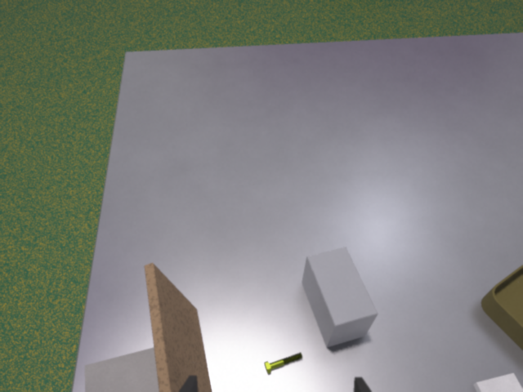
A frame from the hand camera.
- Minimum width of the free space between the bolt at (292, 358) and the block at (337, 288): 2.1 cm
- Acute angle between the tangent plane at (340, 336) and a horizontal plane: 90°
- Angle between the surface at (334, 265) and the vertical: 90°
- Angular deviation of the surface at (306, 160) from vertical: 90°
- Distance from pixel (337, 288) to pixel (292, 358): 6.3 cm
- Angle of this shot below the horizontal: 52°
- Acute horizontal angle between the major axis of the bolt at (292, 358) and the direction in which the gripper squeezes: 20°
